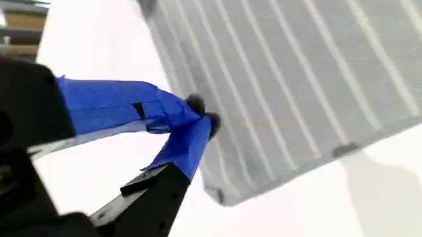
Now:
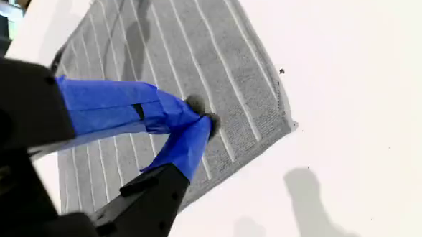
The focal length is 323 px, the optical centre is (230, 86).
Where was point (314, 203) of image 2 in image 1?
out of view
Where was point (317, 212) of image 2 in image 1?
out of view
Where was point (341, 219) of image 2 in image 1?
out of view
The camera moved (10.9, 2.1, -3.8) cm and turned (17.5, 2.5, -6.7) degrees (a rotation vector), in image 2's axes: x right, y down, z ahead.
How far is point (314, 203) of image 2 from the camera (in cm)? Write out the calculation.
Match in image 1: out of view, so can't triangulate
Estimated depth ≈ 16.4 cm
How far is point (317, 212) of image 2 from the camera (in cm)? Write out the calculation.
Match in image 1: out of view, so can't triangulate
Estimated depth ≈ 16.2 cm
